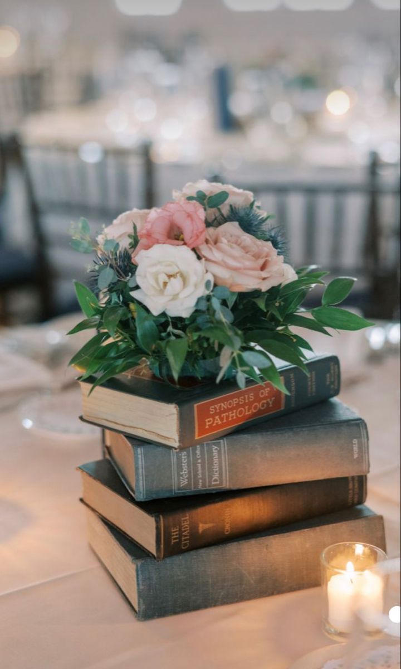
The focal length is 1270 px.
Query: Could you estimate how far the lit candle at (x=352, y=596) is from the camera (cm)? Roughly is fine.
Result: 102 centimeters.
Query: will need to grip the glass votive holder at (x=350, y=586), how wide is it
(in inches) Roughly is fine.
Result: 2 inches.
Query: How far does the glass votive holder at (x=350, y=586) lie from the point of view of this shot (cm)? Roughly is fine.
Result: 103 centimeters.
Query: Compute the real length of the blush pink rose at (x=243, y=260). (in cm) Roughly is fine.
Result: 8 centimeters.
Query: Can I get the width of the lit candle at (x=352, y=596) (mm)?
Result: 46 millimeters.
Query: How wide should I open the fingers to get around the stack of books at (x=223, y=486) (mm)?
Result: 246 millimeters.
